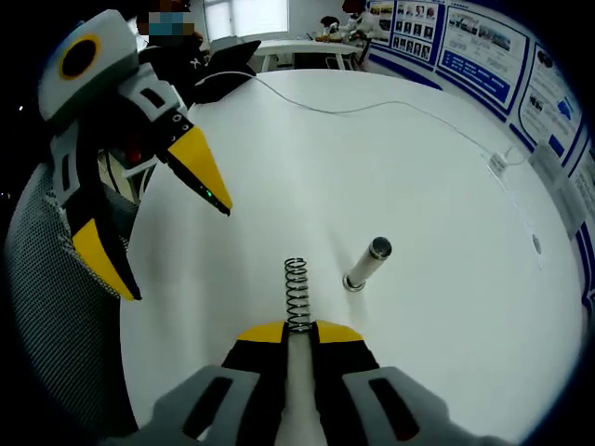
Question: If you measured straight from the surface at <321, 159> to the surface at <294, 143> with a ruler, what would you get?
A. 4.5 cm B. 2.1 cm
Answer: A. 4.5 cm

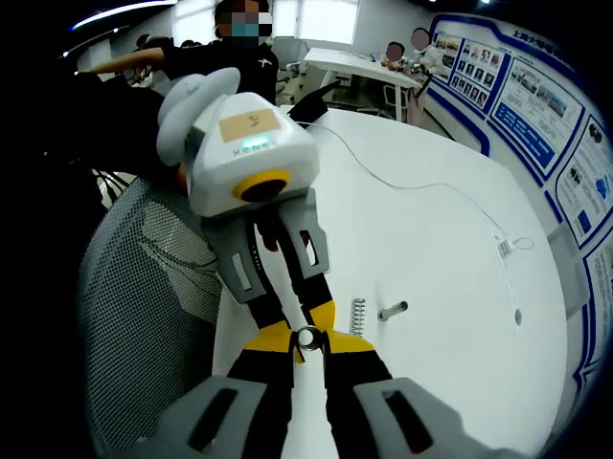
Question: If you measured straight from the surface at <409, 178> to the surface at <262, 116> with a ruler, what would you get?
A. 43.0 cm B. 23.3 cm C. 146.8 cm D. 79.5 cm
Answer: A. 43.0 cm

